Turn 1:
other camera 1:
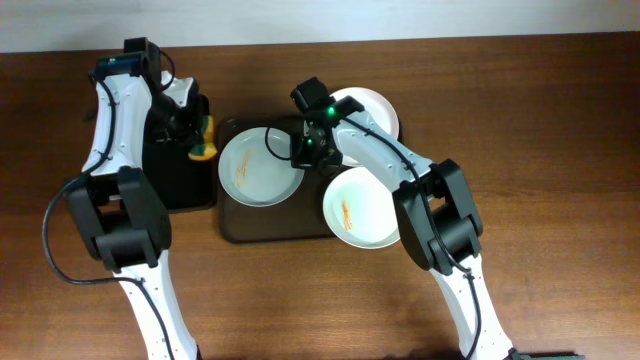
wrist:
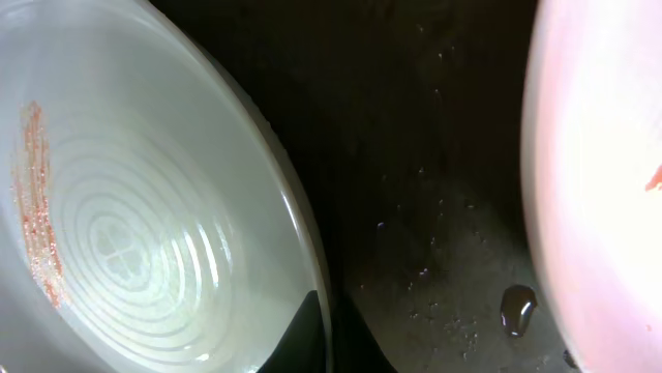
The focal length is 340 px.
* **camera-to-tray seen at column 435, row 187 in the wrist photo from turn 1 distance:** 84 mm
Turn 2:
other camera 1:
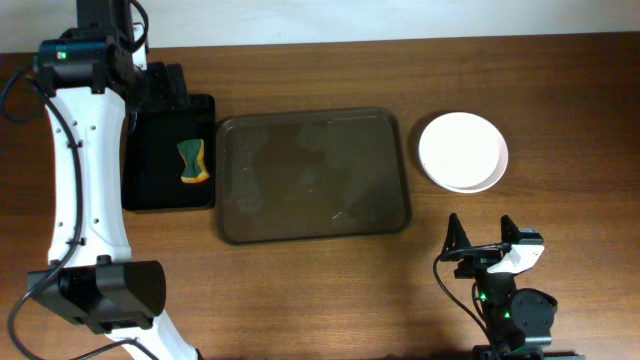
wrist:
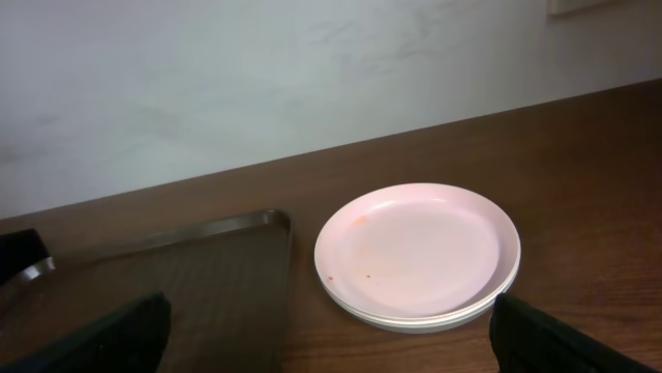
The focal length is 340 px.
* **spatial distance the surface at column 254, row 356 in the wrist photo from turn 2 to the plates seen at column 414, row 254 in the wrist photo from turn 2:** 174 mm
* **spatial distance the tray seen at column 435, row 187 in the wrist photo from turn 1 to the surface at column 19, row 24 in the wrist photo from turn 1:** 137 mm
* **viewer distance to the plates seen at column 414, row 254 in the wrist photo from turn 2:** 331 mm
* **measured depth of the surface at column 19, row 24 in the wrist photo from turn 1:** 107 mm
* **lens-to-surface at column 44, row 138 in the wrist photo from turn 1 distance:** 123 mm
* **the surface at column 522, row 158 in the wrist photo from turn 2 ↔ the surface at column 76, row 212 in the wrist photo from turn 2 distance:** 784 mm
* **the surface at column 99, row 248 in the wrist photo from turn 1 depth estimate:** 134 mm
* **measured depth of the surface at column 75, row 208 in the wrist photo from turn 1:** 131 mm
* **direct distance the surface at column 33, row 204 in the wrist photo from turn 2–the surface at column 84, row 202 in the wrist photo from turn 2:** 115 mm
